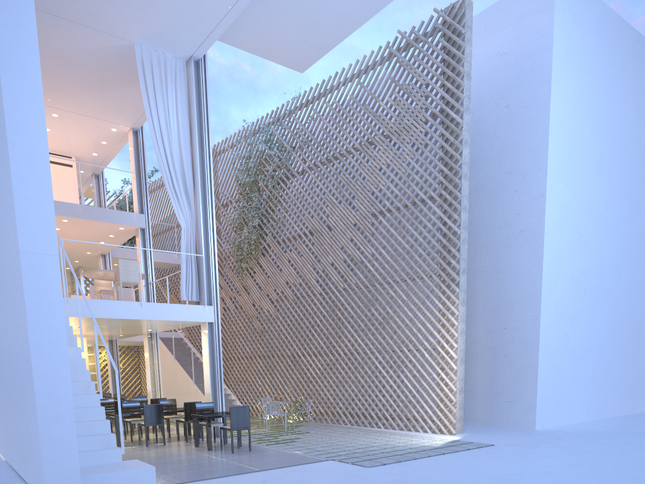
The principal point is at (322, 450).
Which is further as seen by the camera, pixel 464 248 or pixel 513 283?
pixel 513 283

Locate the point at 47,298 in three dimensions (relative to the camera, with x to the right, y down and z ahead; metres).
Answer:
(-1.51, -0.84, 2.85)

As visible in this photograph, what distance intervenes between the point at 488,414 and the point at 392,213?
2.58 meters

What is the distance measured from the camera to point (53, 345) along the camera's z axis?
2.90 metres

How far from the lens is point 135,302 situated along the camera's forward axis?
4.95 metres

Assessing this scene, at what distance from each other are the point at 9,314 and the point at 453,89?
4513 mm

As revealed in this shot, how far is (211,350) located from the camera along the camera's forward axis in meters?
5.55

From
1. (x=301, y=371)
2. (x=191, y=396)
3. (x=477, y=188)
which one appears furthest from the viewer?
(x=191, y=396)

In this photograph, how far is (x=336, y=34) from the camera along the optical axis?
16.6 feet

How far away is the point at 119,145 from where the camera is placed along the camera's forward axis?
6965 mm

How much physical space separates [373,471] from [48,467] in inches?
82.3

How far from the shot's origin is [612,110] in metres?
6.04

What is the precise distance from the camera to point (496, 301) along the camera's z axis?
604 cm

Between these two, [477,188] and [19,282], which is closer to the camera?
[19,282]

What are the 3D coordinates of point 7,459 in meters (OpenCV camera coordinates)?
(-2.67, 0.07, 4.38)

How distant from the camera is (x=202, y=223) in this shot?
533 centimetres

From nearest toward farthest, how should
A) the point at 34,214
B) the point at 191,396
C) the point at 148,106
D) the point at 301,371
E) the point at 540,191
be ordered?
the point at 34,214 < the point at 148,106 < the point at 540,191 < the point at 301,371 < the point at 191,396

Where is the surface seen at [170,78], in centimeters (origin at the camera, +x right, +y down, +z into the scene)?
(-148, -361, 503)

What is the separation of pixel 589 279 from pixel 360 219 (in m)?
2.82

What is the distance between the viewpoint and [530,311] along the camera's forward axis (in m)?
5.72

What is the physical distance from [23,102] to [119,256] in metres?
6.18

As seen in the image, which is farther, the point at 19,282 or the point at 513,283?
the point at 513,283

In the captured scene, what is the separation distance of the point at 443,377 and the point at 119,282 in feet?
11.1
